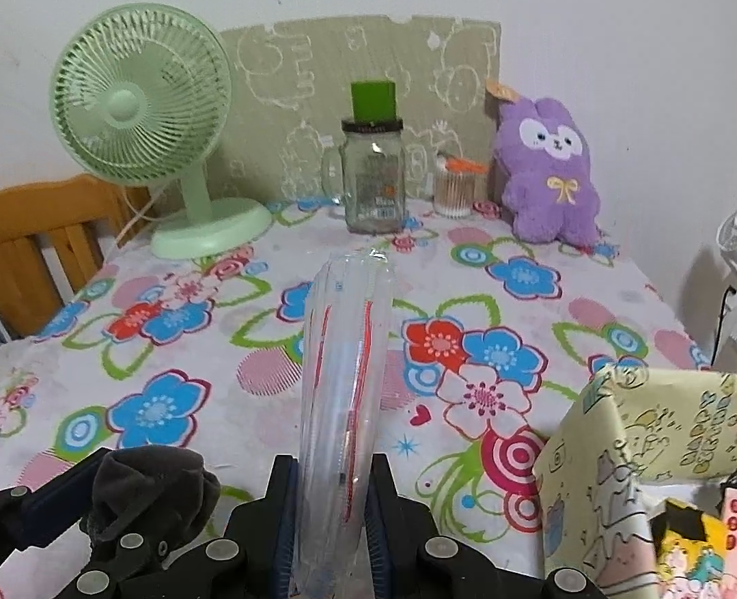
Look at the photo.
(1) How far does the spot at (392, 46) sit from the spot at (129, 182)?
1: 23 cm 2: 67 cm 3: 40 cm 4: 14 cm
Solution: 3: 40 cm
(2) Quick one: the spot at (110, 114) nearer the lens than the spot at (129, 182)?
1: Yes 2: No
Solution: 1: Yes
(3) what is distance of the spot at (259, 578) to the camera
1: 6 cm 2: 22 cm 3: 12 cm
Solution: 1: 6 cm
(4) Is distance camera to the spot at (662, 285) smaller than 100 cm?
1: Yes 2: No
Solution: 1: Yes
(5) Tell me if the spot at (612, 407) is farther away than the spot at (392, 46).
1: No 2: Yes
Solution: 1: No
